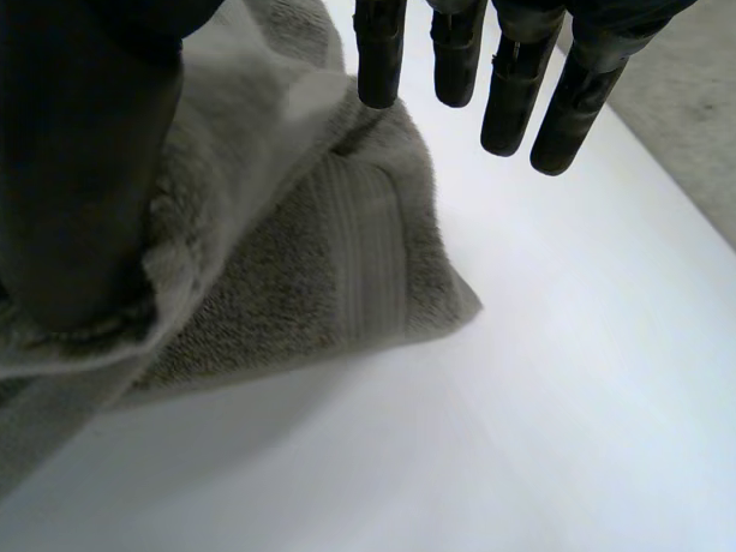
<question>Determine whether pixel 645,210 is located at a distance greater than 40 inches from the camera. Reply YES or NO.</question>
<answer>NO.</answer>
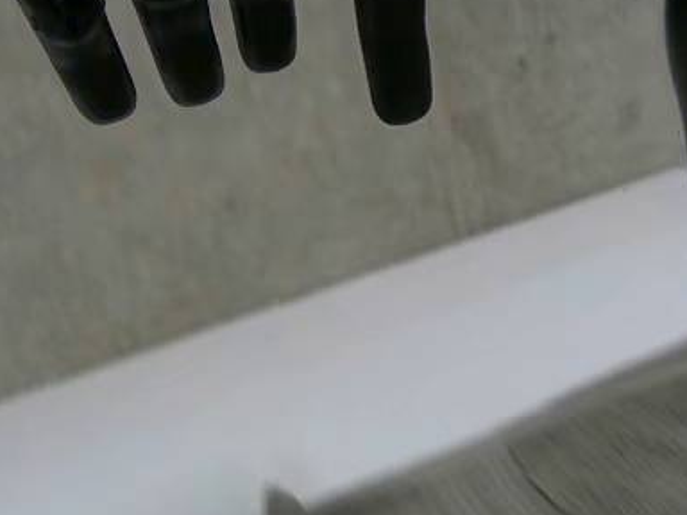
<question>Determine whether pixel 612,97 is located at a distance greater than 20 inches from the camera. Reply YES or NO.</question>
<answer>YES.</answer>
